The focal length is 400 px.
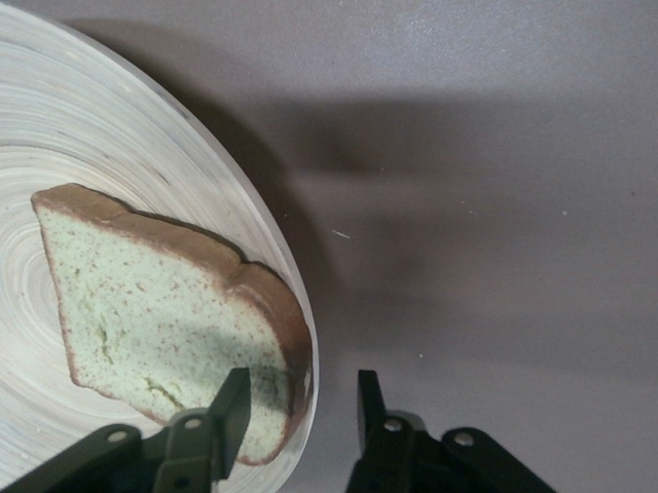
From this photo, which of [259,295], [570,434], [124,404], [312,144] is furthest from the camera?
[124,404]

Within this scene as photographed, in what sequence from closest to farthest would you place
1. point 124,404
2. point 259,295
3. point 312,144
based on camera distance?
point 259,295
point 312,144
point 124,404

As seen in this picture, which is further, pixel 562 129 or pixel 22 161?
pixel 22 161

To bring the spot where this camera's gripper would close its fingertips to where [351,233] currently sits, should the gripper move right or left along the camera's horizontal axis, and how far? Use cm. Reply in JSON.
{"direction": "right", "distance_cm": 2.0}

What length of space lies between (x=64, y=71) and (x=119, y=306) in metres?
0.101

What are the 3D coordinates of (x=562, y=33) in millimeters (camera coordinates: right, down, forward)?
(87, -81, 148)

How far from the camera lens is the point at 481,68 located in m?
0.158

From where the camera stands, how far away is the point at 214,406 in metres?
0.129

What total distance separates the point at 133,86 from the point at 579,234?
195mm

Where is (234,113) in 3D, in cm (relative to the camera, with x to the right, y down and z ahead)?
(-4.5, -6.2, 18.3)

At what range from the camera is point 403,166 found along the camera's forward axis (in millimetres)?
177

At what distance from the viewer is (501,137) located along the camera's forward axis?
166 mm

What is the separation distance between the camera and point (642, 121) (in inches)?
6.05

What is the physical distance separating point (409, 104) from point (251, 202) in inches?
3.09

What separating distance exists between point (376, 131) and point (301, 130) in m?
0.034

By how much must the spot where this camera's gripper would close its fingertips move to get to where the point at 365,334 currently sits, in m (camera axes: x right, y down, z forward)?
(0.029, -0.014, 0.050)

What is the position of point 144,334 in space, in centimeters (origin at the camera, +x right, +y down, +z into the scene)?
(-8.6, 4.0, 18.3)

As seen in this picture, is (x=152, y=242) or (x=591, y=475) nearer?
(x=152, y=242)

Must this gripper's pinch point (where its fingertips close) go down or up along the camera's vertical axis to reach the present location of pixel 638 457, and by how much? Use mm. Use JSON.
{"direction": "down", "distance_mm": 51}

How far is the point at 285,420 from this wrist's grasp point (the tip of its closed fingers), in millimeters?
16

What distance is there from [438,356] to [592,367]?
74mm

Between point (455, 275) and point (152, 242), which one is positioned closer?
point (152, 242)

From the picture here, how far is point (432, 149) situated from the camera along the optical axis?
17.3 cm

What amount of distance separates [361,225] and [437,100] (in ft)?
0.212

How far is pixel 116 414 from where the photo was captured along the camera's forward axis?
0.802 ft

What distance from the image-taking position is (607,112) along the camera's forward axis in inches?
6.10

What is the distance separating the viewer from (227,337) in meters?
0.163
